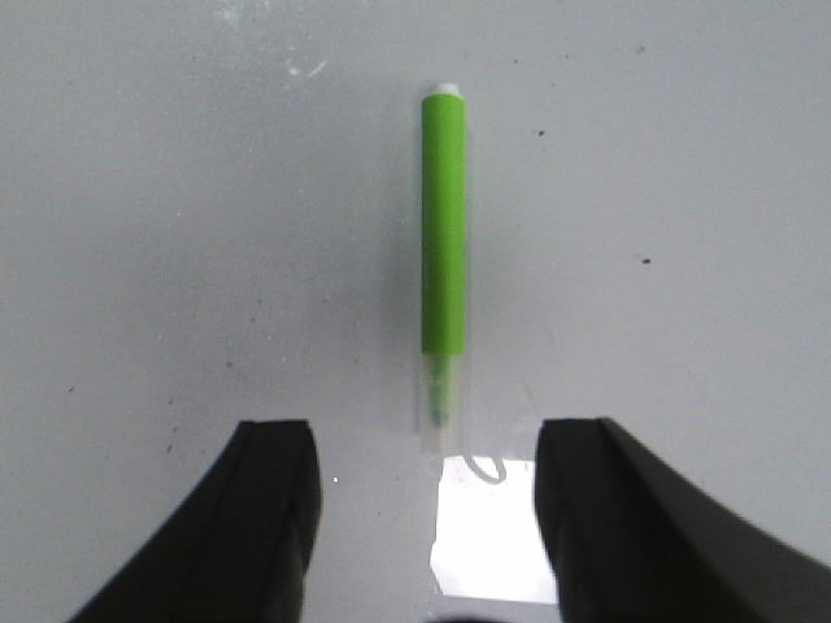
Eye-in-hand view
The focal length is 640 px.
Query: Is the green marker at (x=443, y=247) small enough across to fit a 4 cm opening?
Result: Yes
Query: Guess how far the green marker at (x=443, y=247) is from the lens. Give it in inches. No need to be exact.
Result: 10 in
